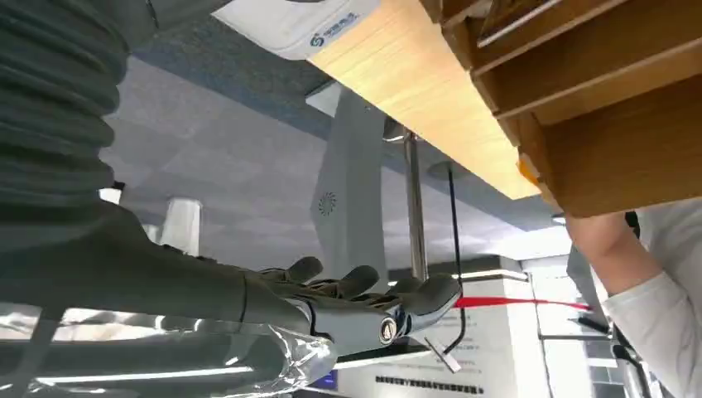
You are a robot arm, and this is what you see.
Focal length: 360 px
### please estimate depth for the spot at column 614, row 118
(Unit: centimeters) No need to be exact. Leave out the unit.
21

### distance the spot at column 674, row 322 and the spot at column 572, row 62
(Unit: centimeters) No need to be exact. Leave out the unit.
67

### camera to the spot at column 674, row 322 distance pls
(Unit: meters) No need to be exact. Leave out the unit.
0.59

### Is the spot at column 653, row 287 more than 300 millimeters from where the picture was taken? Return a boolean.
True

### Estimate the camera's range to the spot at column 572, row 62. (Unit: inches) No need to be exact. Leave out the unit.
6

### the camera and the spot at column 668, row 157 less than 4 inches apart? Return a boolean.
False

